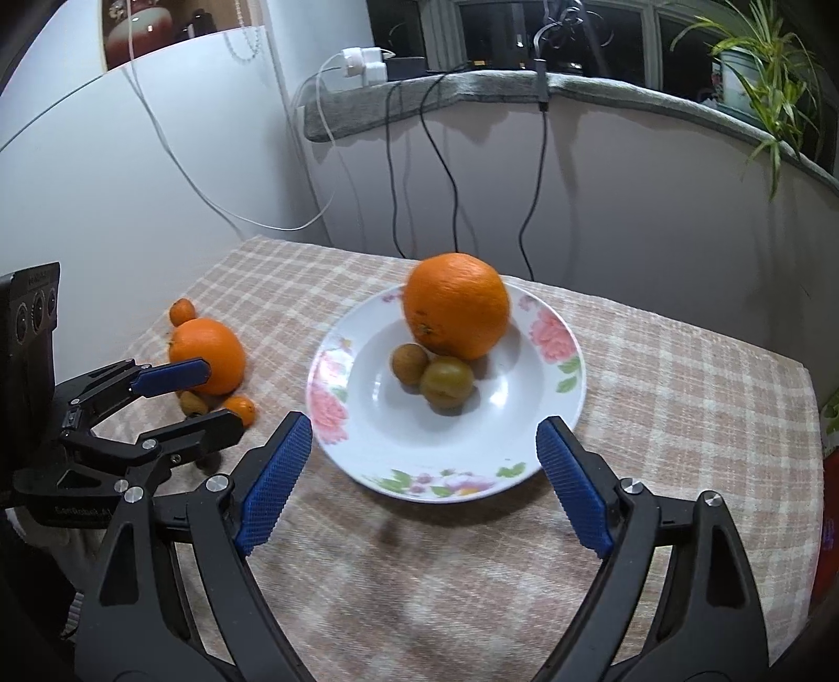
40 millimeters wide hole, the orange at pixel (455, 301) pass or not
No.
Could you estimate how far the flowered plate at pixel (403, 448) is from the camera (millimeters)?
188 millimeters.
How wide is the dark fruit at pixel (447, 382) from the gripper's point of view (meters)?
0.031 meters.
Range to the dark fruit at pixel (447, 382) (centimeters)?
19.2 centimeters.
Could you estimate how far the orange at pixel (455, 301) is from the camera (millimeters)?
189 millimeters.
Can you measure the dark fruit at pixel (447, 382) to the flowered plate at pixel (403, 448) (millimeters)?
49 millimeters.
